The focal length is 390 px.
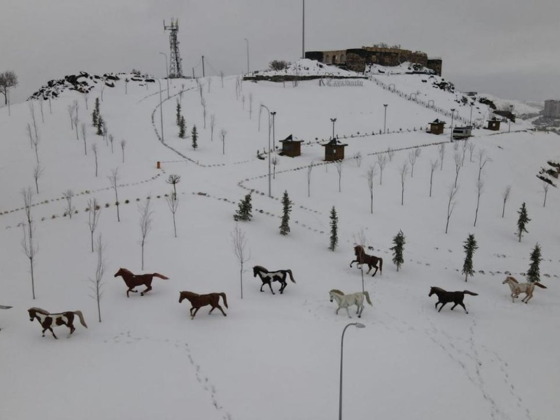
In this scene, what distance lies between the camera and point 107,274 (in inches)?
874

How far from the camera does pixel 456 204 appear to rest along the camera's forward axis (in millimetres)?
41888

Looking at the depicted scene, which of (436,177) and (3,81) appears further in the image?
(3,81)

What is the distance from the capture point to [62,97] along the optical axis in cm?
7977

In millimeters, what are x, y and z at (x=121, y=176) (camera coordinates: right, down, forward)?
(-17898, -3805, 44449)

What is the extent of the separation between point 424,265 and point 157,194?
2437 centimetres

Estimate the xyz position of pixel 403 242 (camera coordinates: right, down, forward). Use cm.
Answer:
(833, 219, 2604)

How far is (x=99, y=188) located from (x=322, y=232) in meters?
24.9

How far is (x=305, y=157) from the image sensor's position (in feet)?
178

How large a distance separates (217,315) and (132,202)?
19.5 metres

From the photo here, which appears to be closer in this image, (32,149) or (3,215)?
(3,215)

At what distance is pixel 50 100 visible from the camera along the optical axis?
7640 cm

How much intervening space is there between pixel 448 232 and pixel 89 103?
69936 mm

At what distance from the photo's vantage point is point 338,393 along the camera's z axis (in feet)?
46.2

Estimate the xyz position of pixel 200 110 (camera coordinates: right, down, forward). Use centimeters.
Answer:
(-1508, -1901, 7492)

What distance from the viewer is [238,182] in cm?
4255

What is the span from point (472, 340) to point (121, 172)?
133 ft

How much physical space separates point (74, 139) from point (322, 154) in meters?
36.3

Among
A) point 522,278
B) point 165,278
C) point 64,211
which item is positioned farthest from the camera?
point 64,211

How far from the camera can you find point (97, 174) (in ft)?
150

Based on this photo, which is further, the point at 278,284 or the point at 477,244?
the point at 477,244

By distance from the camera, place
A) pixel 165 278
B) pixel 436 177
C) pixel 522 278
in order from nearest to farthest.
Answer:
pixel 165 278 → pixel 522 278 → pixel 436 177

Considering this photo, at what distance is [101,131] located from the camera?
60.5m
